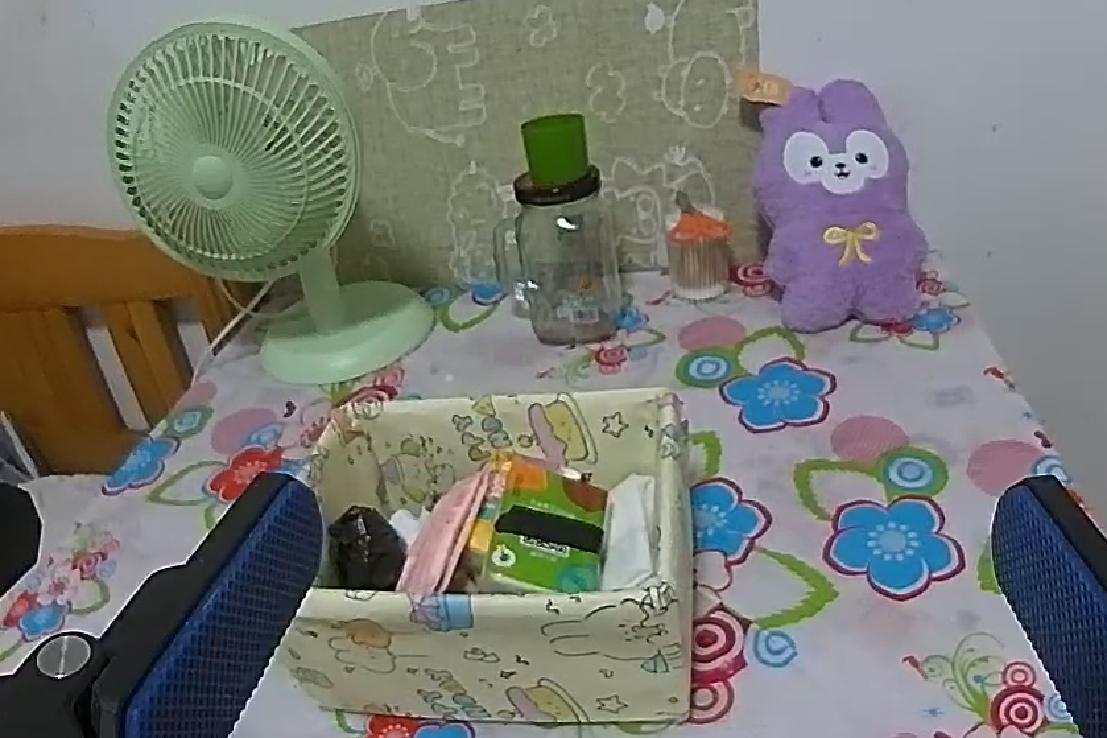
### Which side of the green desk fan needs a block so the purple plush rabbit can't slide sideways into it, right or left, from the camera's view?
Right.

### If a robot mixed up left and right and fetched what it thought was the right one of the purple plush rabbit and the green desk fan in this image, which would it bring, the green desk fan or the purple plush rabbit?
The green desk fan.

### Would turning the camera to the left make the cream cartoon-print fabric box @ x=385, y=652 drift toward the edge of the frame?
No.

